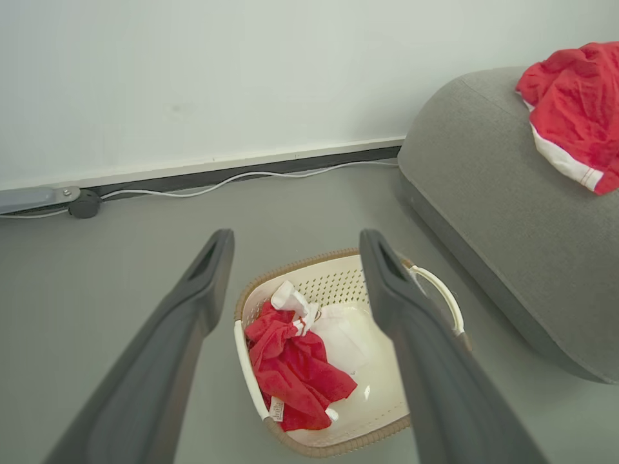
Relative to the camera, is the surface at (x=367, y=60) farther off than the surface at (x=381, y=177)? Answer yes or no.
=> No.
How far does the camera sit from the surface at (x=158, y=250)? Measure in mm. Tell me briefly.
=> Looks like 524 millimeters.
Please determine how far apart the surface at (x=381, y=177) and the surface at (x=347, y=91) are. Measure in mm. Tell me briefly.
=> They're about 229 millimeters apart.
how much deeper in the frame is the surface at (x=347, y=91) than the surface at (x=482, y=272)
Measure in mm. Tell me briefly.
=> Roughly 92 millimeters farther from the camera.
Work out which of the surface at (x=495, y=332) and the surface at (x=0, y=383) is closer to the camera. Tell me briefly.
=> Should be the surface at (x=0, y=383).
